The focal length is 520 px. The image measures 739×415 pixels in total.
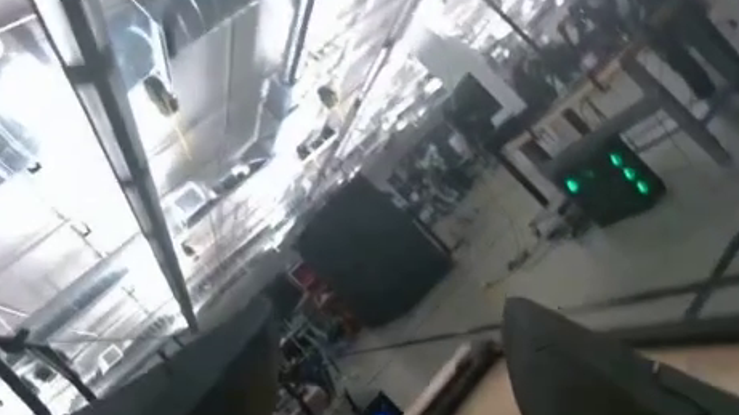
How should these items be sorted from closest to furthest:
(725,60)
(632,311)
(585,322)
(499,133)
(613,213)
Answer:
(632,311) → (585,322) → (725,60) → (613,213) → (499,133)

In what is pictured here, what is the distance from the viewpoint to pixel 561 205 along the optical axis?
4042mm

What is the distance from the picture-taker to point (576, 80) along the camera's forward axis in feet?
12.015

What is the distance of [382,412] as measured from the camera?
2.730 m

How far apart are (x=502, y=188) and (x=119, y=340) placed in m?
3.229

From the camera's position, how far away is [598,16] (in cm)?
350.3

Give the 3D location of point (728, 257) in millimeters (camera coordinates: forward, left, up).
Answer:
(2279, -1564, -219)

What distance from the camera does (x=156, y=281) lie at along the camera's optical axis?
3888 millimetres

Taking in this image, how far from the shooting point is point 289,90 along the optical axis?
12.549 feet

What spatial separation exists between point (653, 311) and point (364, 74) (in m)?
2.896

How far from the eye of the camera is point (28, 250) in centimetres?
300.2

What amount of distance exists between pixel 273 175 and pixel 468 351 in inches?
139.79

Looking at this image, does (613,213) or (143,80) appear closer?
(143,80)

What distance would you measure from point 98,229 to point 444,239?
8.962 feet

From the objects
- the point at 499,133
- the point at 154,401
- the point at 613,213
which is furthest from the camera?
the point at 499,133

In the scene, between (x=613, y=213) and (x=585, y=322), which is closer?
(x=585, y=322)

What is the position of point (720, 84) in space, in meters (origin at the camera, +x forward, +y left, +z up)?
(3.227, -2.126, 0.744)

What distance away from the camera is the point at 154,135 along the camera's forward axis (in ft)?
10.276

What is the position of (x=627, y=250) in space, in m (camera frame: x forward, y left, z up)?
(3.158, -1.559, -0.265)

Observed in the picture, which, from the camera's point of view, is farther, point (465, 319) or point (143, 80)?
point (465, 319)

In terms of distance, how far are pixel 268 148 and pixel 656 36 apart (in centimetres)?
277.9

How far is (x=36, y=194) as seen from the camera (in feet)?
8.811

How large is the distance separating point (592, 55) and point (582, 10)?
29.9 centimetres
